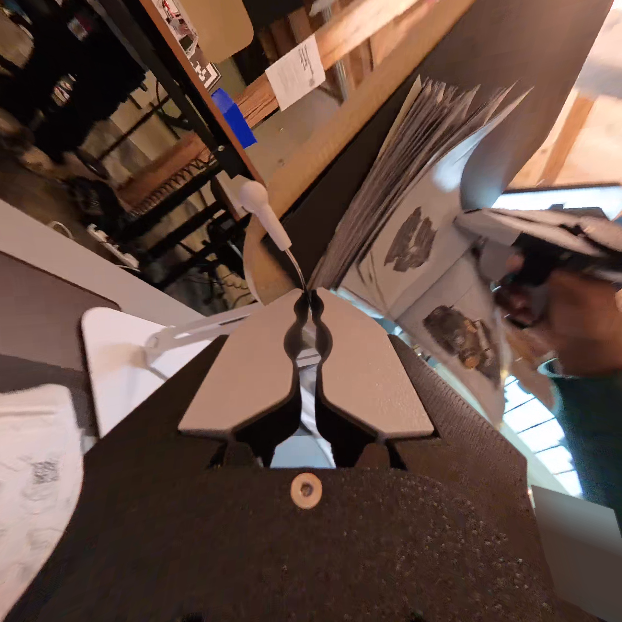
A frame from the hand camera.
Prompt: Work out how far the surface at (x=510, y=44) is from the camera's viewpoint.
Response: roughly 15.4 cm

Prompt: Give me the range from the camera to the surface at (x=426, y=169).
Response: roughly 16.1 cm

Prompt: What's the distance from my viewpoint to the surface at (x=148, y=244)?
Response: roughly 206.0 cm

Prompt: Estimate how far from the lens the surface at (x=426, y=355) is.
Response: roughly 25.5 cm

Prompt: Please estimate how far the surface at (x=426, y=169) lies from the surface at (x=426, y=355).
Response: roughly 16.7 cm

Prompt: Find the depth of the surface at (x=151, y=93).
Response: roughly 441.8 cm

